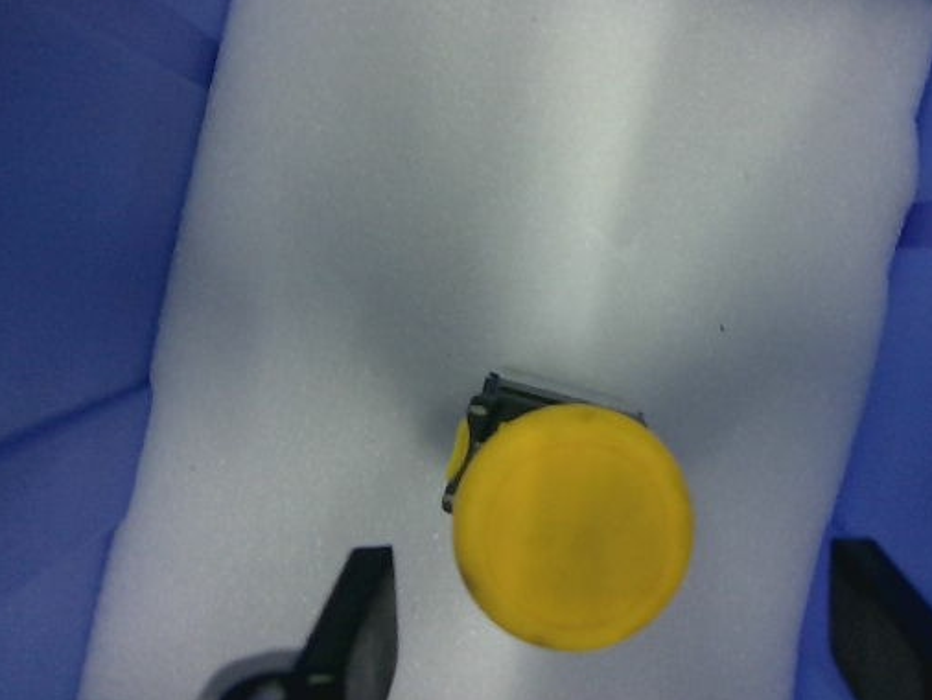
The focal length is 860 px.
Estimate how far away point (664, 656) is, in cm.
21.6
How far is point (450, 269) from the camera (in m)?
0.209
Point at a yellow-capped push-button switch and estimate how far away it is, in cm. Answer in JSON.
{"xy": [571, 520], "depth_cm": 13.5}
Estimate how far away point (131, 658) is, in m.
0.203
